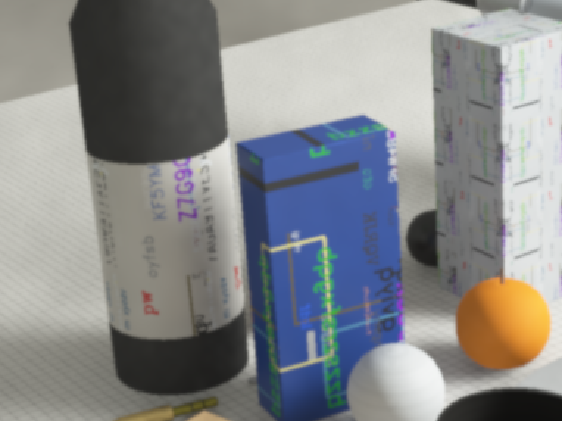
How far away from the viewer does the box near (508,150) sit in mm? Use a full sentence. Along the camera's viewing axis, the box near (508,150) is 948 millimeters out.
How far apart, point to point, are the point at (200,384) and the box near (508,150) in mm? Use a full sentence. The distance from the point at (200,384) to the box near (508,150) is 248 millimeters.
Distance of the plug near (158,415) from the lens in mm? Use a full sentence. The z-distance from the camera to the plug near (158,415) is 889 millimeters.
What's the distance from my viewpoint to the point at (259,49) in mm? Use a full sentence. Relative to the camera, the point at (259,49) sits at a depth of 1672 millimeters.
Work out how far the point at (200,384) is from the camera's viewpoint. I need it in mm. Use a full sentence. The estimated depth of the point at (200,384) from the camera is 929 millimeters.
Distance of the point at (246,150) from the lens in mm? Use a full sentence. The point at (246,150) sits 832 millimeters from the camera.
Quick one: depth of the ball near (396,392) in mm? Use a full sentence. The ball near (396,392) appears at a camera distance of 824 millimeters.
